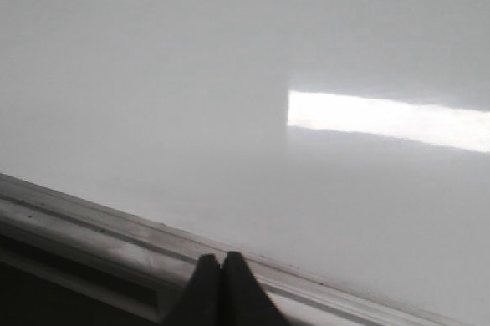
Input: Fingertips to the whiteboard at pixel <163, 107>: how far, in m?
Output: 0.100
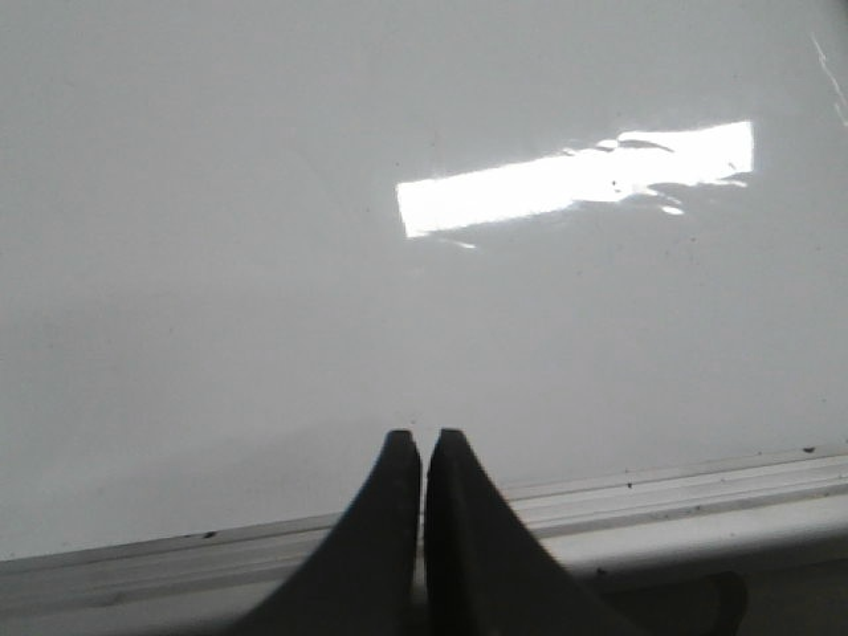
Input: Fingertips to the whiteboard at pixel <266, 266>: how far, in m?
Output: 0.072
